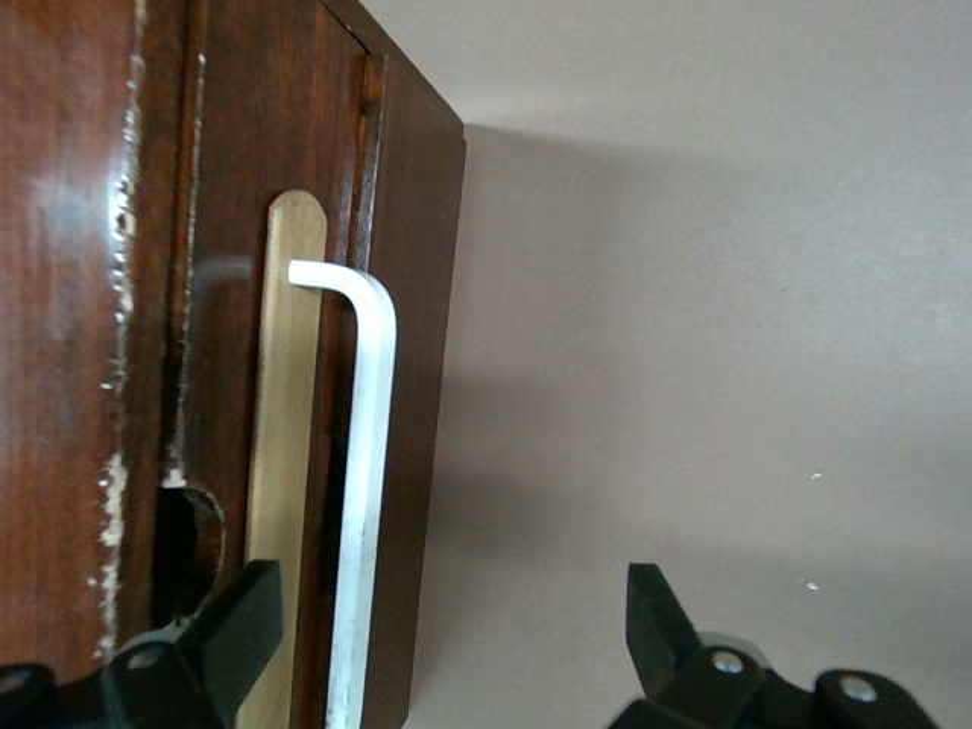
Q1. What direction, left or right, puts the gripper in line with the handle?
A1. Left.

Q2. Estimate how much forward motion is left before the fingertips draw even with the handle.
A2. ~14mm.

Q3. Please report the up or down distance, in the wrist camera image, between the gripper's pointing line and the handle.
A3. Up: 82mm.

